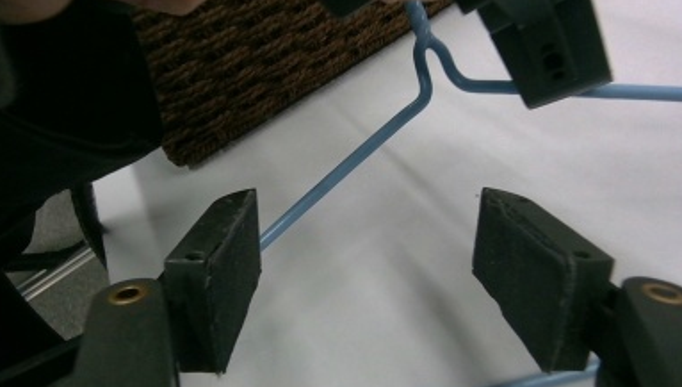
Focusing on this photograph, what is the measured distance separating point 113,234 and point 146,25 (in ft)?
0.394

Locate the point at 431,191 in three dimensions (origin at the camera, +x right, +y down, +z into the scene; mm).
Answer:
(42, -1, 178)

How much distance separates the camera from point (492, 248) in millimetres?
98

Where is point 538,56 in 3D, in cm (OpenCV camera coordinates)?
(5.2, -3.6, 10.1)

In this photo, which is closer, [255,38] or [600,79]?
[600,79]

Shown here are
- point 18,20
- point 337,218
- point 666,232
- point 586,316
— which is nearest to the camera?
point 586,316

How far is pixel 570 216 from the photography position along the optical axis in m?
0.152

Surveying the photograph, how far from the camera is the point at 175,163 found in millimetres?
231

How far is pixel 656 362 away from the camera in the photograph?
5.3 centimetres

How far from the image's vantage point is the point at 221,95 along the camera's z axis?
0.716 ft

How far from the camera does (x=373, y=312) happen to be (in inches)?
5.98

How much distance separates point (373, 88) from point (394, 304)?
13.7 cm

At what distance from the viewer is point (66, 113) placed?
0.372 feet

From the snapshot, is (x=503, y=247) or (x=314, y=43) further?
(x=314, y=43)

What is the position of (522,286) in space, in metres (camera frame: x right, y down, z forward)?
(0.040, 0.020, 0.085)

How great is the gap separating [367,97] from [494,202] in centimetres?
14.9

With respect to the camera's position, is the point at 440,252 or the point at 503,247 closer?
the point at 503,247

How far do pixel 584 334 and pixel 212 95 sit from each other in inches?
7.97

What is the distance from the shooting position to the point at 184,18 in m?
0.188

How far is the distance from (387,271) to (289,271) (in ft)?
0.147

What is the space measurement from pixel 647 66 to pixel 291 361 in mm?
211

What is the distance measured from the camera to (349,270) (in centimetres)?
16.6

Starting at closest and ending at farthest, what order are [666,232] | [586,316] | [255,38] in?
[586,316] < [666,232] < [255,38]
